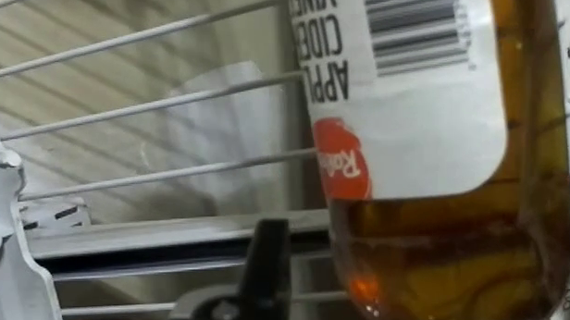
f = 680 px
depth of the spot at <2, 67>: 418 millimeters
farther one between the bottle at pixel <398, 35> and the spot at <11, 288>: the spot at <11, 288>
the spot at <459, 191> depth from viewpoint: 140 millimeters
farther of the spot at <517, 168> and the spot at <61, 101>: the spot at <61, 101>
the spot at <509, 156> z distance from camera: 142 millimeters
